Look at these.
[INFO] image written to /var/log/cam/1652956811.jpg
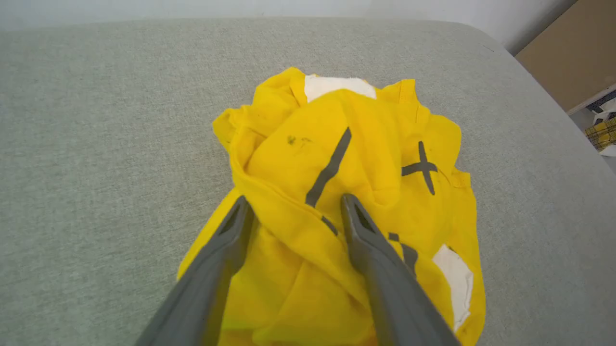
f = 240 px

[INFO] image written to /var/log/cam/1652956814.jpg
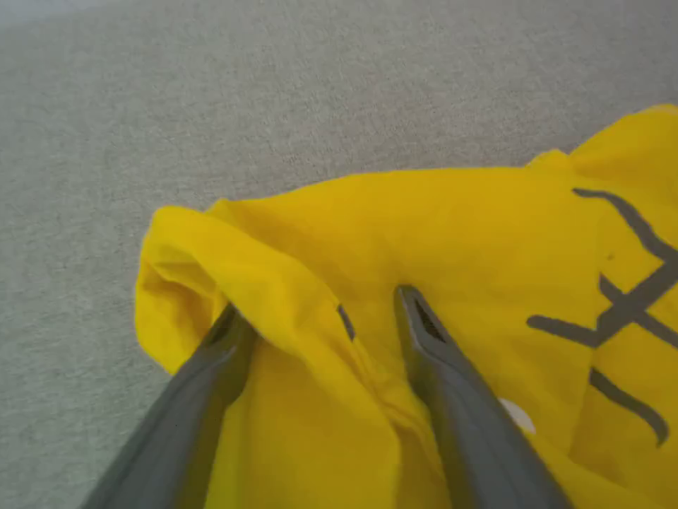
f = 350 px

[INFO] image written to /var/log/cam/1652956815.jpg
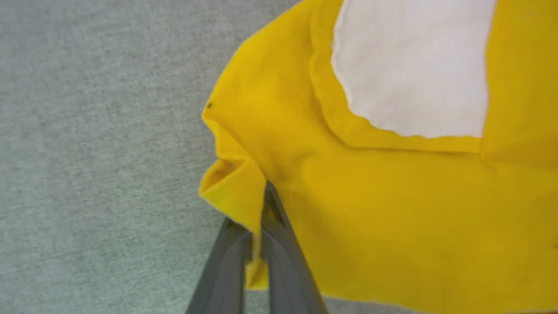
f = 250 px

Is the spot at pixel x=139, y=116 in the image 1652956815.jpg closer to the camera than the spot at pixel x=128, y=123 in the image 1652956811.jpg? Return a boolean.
true
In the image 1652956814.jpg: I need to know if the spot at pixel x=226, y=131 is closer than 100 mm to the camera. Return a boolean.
false
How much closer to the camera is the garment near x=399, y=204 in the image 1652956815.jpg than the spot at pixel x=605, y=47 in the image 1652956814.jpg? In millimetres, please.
106 mm
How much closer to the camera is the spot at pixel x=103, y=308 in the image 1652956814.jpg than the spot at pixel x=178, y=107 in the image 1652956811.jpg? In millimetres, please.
46 mm
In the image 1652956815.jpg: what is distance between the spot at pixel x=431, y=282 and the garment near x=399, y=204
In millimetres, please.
~35 mm
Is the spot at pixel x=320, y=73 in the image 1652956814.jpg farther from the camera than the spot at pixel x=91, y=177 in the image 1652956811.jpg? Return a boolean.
true
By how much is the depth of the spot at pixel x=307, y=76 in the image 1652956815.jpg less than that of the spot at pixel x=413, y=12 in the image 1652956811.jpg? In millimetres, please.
390 mm
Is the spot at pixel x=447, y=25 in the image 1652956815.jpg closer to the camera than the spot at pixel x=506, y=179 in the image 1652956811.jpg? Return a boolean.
true
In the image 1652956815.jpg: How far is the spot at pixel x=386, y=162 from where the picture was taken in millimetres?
~106 mm
